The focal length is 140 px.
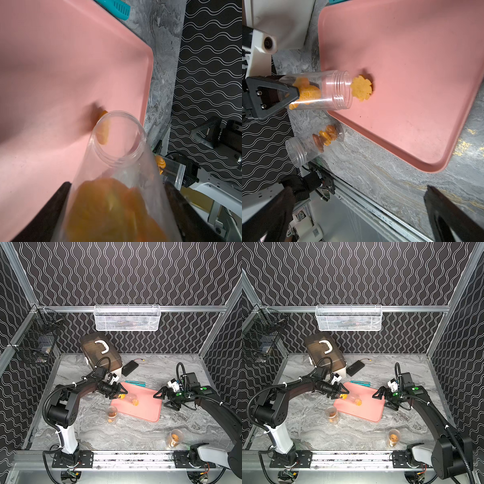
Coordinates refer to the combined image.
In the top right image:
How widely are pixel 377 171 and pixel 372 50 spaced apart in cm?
23.2

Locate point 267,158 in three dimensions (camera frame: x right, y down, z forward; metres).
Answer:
(-0.491, 0.181, 0.686)

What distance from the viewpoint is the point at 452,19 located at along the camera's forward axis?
145 mm

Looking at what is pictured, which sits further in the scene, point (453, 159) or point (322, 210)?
point (322, 210)

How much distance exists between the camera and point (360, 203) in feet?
1.31

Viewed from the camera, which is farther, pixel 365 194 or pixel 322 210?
pixel 322 210

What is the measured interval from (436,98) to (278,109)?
252 mm

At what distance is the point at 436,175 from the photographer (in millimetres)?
212

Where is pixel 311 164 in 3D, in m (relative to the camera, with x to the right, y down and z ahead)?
(-0.233, 0.179, 0.604)

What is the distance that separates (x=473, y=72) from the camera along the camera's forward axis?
146 millimetres

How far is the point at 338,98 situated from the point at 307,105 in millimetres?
58

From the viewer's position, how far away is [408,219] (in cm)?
28.2

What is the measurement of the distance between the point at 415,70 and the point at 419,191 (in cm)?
19.0

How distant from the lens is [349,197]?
17.43 inches

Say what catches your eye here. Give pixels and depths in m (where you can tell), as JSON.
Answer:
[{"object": "cookies", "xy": [307, 93], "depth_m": 0.227}, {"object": "clear jar", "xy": [332, 92]}, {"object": "pink tray", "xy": [424, 73], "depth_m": 0.180}]

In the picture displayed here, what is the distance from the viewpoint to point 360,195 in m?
0.40

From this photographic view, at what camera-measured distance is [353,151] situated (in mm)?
355

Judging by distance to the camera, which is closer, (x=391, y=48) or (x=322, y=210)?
(x=391, y=48)
